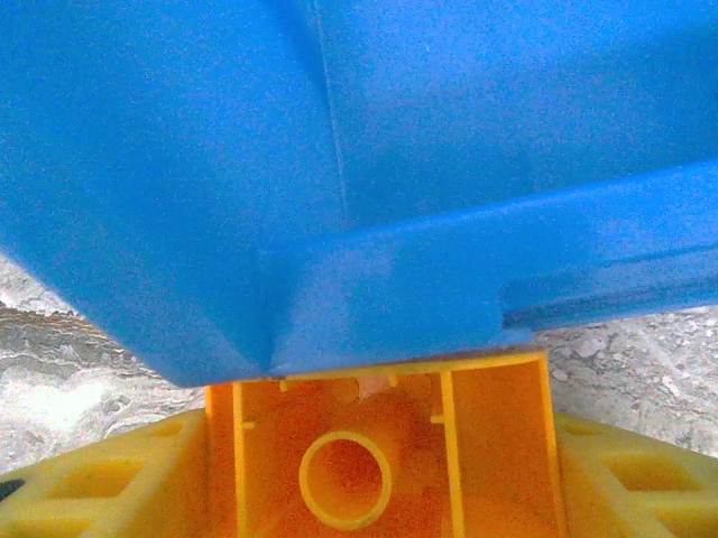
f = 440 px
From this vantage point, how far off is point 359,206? 10.6 cm
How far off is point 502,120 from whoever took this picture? 10.2 cm
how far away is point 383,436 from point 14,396 11.0 cm
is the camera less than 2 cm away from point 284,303 no
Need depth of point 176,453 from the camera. 7.1 cm
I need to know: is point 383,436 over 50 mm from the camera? yes
